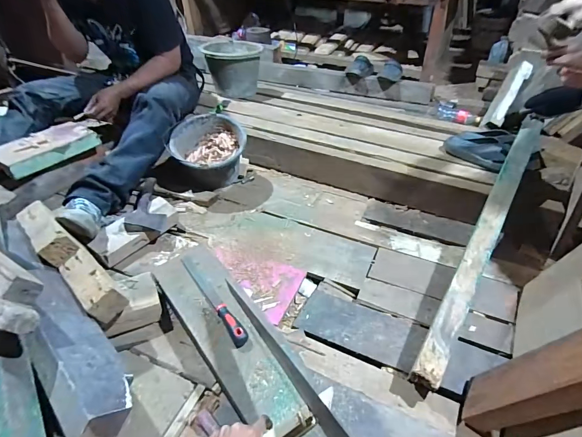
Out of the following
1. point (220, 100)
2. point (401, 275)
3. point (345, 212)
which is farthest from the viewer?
point (220, 100)

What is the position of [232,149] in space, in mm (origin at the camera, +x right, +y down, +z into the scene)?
(-197, -236, 1190)

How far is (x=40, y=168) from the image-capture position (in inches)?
44.33

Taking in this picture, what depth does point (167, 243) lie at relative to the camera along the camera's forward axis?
104.3 centimetres

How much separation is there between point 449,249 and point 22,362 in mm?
1003

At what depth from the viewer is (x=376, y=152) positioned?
121.6 centimetres

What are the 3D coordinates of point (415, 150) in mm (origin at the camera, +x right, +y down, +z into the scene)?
(458, -250, 1215)

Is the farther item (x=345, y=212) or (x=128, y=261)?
(x=345, y=212)

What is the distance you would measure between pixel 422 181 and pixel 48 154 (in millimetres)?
1182

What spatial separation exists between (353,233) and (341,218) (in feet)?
0.266

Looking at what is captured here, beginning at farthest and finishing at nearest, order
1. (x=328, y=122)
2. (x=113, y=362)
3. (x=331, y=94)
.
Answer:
(x=331, y=94) > (x=328, y=122) > (x=113, y=362)

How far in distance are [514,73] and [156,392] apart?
1809 mm

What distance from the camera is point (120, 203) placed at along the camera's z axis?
1.107 metres

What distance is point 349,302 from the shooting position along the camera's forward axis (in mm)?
896

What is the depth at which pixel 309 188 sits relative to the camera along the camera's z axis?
1.237 meters

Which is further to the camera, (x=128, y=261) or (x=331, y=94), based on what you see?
(x=331, y=94)

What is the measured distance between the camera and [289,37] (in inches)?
97.37

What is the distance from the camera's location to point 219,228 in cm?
109.7

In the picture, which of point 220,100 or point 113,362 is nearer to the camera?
point 113,362

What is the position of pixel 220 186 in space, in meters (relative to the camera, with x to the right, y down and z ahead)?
(-0.244, -0.115, 1.232)

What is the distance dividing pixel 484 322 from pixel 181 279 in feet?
2.416

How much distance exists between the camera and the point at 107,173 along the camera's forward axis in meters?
1.070

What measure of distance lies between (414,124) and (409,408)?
3.566ft
